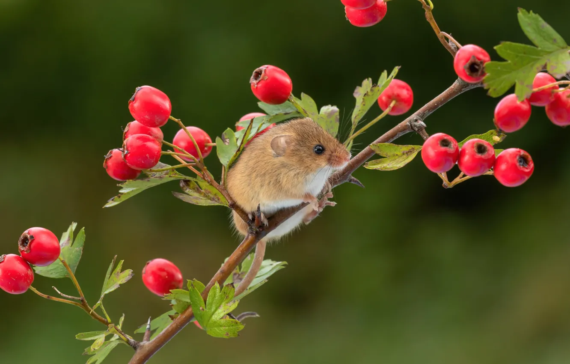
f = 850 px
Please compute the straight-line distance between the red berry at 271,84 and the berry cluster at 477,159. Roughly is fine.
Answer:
It's about 6 cm.
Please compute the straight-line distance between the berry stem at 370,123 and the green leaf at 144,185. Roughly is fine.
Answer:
It's about 6 cm.
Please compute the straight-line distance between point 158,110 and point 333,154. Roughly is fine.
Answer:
It's about 9 cm.
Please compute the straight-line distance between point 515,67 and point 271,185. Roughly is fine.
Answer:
It's about 11 cm.
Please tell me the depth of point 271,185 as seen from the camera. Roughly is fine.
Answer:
27 cm, roughly.
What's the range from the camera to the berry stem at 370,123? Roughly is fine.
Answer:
It's about 21 cm away.
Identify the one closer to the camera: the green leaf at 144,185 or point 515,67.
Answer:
That would be point 515,67.
